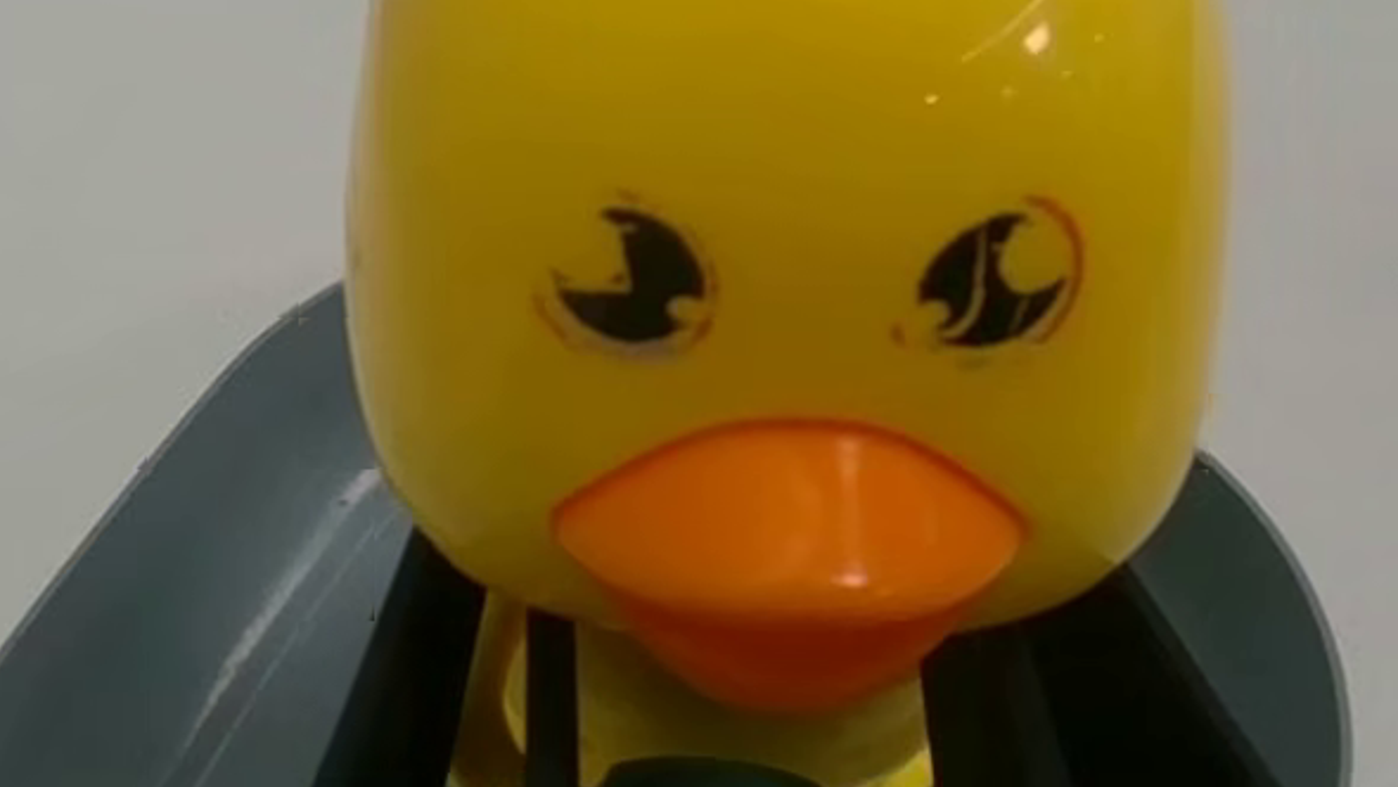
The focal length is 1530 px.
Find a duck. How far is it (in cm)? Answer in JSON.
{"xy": [785, 136], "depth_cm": 7.4}
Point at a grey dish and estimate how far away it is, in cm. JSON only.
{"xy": [112, 783], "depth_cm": 17.4}
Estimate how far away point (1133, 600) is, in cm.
10.1
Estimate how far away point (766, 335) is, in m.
0.08
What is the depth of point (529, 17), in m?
0.08
